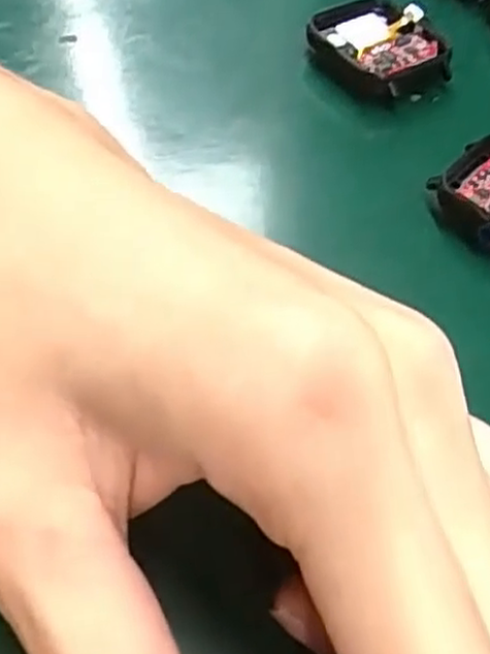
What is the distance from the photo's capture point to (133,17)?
69.2 centimetres

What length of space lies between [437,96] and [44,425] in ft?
0.645

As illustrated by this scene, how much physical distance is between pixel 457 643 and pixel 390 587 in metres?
0.011

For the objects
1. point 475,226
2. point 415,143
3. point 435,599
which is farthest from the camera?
point 415,143

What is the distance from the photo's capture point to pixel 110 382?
0.107 metres

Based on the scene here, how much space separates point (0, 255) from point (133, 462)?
0.042m

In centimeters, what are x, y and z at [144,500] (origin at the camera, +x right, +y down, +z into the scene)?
(-1.6, 2.8, 11.9)

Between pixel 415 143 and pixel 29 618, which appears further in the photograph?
pixel 415 143

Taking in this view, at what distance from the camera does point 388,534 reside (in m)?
0.090

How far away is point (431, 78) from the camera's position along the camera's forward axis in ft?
0.843

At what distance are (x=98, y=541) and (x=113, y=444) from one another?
0.015 meters

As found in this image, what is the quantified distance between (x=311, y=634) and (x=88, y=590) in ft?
0.154

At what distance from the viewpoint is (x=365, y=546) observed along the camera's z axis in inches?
3.57

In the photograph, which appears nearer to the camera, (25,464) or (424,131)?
(25,464)

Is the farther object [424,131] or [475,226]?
[424,131]

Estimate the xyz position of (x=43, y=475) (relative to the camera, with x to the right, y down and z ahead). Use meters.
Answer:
(-0.030, 0.022, 0.111)

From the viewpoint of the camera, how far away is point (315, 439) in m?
0.092

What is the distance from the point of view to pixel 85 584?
10.7cm

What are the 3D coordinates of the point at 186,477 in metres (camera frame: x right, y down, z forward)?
(-0.009, 0.022, 0.110)

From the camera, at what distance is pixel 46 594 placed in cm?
10.5

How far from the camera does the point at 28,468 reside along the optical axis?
111mm

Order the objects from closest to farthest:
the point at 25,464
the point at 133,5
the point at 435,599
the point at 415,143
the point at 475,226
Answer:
the point at 435,599 → the point at 25,464 → the point at 475,226 → the point at 415,143 → the point at 133,5
